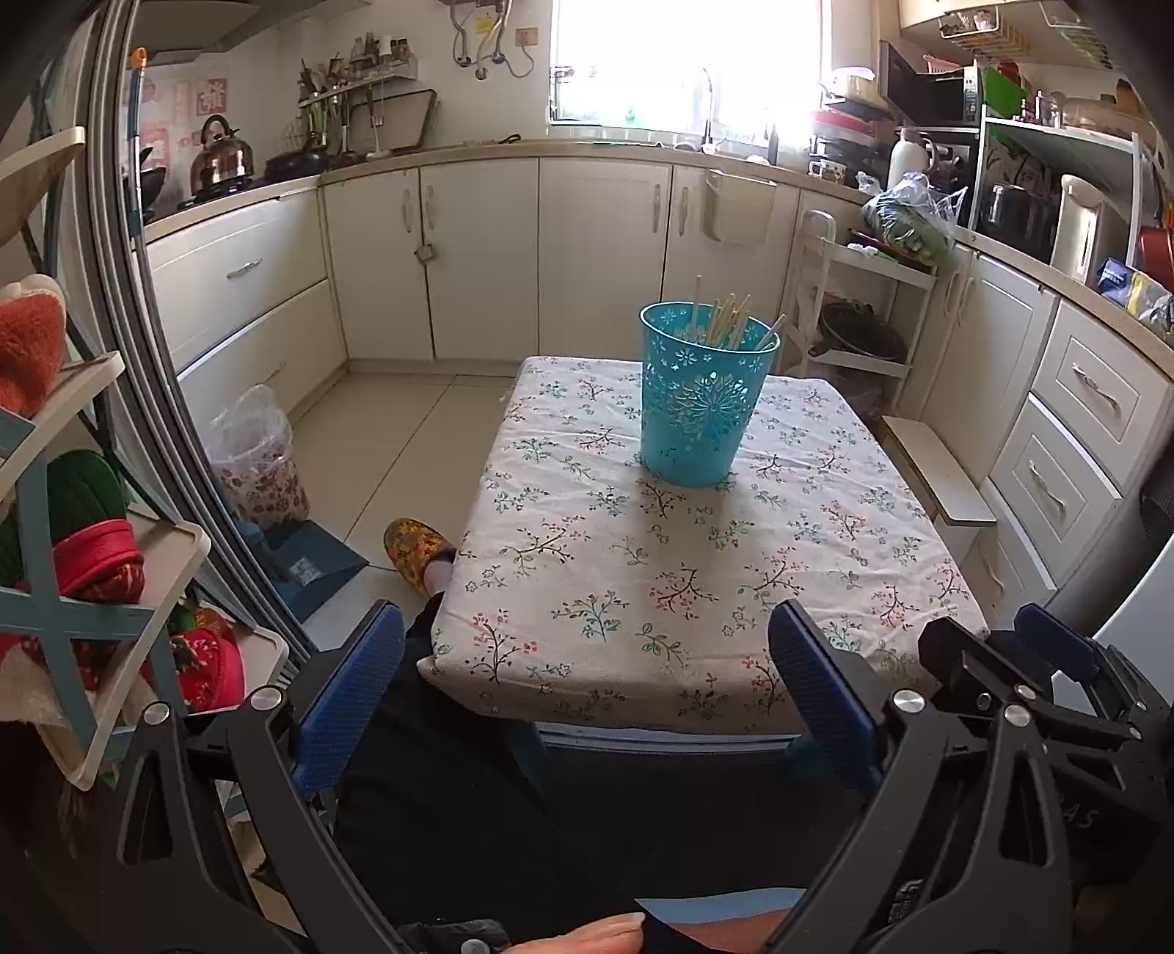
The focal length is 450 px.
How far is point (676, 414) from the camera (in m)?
0.407
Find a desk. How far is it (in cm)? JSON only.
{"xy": [661, 588], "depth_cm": 35.3}
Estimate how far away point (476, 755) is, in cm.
27.4
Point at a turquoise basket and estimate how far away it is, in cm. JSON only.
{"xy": [701, 397], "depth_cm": 38.4}
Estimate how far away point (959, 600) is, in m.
0.318
